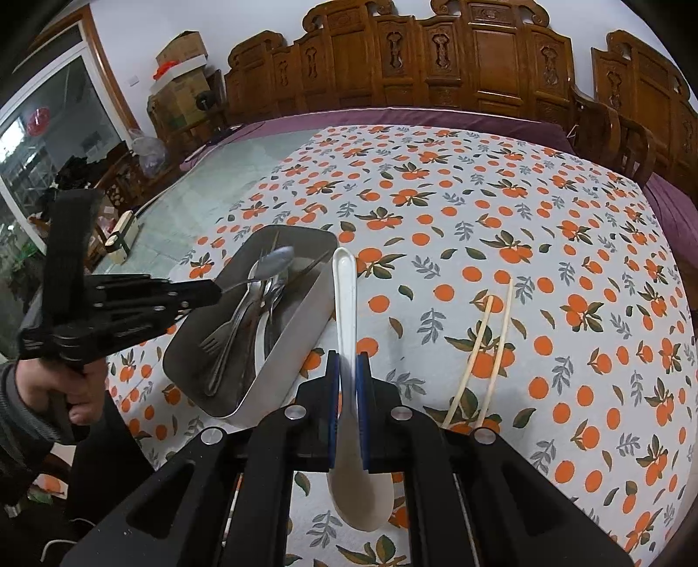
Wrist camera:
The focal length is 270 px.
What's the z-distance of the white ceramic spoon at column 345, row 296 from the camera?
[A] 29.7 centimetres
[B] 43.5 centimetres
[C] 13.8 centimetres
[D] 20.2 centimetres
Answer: [C]
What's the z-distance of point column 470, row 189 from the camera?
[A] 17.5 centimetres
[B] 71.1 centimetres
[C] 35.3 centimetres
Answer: [C]
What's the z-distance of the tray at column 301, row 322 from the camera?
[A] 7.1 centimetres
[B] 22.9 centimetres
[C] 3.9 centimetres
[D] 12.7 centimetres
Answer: [B]
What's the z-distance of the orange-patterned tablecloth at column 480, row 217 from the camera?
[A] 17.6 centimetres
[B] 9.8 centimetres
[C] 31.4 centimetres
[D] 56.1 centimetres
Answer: [C]
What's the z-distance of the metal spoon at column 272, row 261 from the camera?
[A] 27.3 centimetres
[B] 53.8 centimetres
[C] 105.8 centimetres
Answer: [A]
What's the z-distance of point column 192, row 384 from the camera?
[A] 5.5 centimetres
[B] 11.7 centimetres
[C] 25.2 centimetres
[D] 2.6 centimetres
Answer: [C]
